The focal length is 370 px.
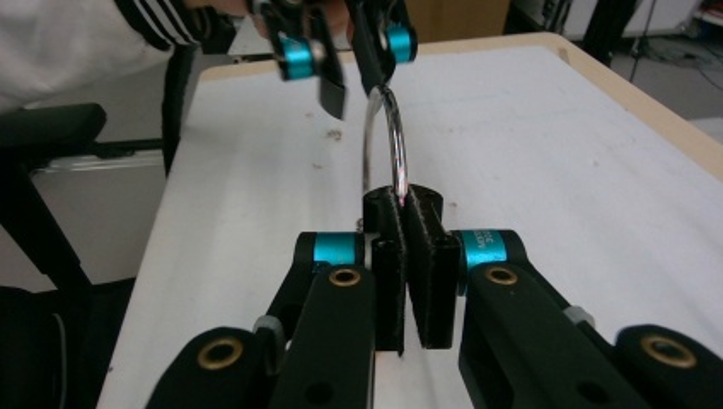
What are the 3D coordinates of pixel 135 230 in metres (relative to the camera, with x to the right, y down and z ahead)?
(-0.815, 0.098, 1.332)

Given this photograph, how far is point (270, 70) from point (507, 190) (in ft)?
1.221

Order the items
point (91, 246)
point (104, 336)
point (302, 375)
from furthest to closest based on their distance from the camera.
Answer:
point (91, 246) > point (104, 336) > point (302, 375)

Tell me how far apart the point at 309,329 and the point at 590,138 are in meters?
0.418

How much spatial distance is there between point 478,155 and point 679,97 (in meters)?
2.005

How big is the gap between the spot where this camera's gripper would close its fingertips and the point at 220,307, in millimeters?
190

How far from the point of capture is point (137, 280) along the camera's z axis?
0.905 feet

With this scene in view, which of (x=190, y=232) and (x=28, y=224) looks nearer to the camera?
(x=190, y=232)

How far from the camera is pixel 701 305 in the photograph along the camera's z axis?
24.4cm

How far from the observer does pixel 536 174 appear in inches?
13.59

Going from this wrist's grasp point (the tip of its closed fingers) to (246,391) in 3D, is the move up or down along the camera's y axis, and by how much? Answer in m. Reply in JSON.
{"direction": "down", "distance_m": 0.018}

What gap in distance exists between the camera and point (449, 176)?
1.140 feet

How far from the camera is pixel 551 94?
0.450 meters

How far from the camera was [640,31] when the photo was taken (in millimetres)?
2040

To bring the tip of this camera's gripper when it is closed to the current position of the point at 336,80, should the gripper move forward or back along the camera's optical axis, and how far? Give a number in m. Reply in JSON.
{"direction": "forward", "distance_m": 0.045}

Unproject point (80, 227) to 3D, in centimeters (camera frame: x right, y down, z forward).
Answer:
(-103.1, 8.7, 135.3)

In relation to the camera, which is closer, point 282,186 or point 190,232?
point 190,232

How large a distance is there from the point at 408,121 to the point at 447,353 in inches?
10.42

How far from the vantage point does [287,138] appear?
0.402 meters

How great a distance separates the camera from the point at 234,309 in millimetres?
255

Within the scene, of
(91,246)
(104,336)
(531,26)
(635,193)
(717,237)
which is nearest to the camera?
(717,237)

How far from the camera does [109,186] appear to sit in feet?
4.982

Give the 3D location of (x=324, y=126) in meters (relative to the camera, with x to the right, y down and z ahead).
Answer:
(-0.040, -0.086, 0.415)

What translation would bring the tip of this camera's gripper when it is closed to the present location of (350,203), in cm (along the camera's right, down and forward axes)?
(-1.8, -0.7, 21.4)

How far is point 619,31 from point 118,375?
1511mm

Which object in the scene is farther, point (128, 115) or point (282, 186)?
point (128, 115)

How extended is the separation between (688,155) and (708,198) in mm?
85
